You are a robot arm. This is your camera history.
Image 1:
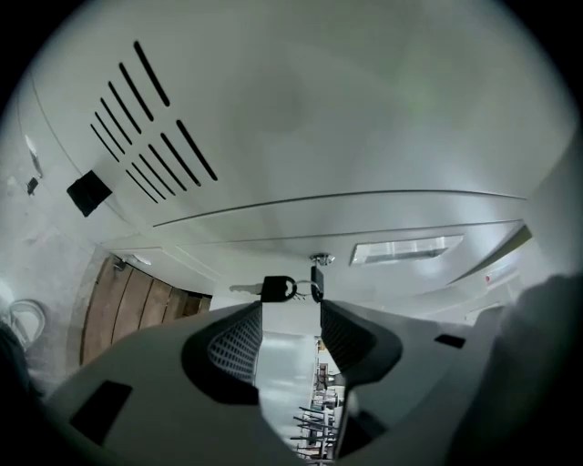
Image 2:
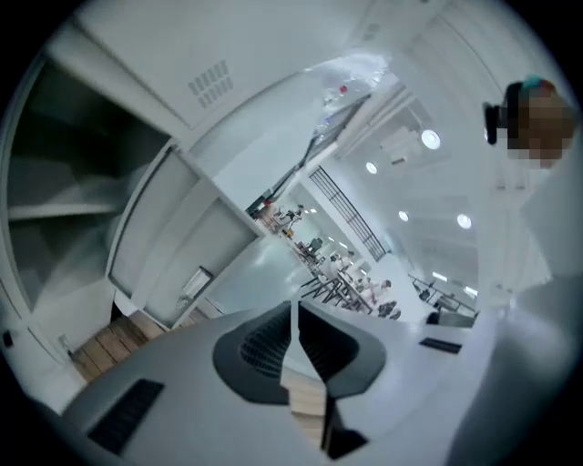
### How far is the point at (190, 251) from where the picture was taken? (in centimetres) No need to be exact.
~25 cm

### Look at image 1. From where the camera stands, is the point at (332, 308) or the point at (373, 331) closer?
the point at (373, 331)

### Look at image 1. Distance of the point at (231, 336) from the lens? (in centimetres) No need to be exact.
~6 cm

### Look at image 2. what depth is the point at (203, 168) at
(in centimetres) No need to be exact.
~27 cm

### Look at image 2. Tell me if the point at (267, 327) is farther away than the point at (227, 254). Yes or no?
no

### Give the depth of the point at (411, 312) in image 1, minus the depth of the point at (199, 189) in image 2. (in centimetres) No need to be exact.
7 cm

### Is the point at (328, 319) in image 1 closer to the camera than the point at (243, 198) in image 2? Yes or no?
yes

